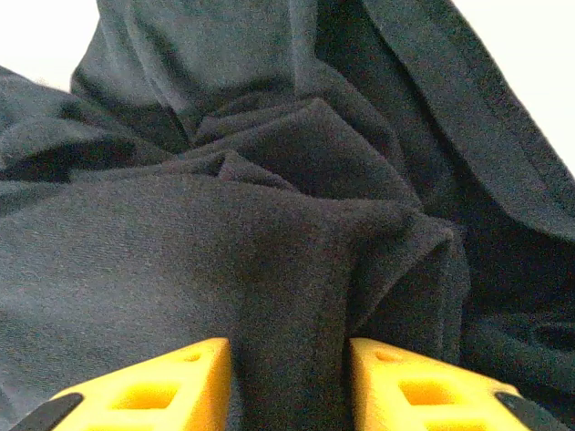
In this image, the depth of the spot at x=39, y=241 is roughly 105 millimeters.
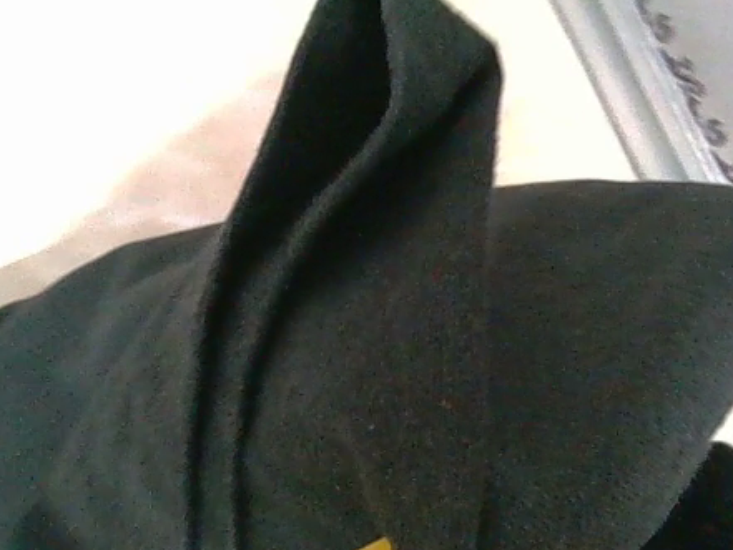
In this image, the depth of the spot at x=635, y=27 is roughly 337 millimeters.
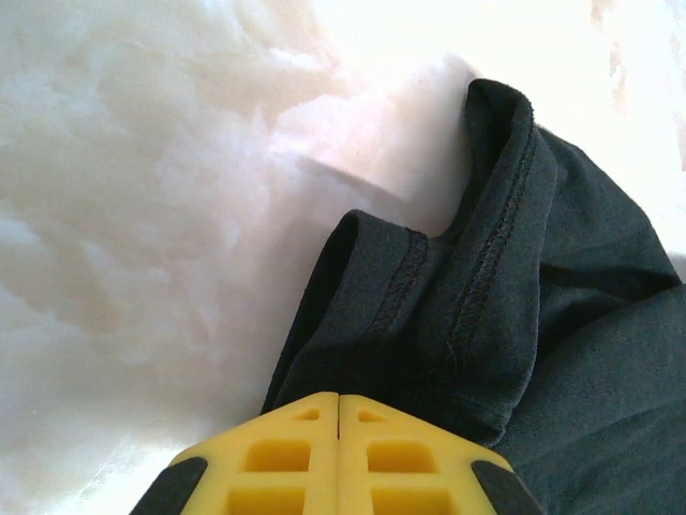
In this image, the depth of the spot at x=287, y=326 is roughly 123 millimeters.
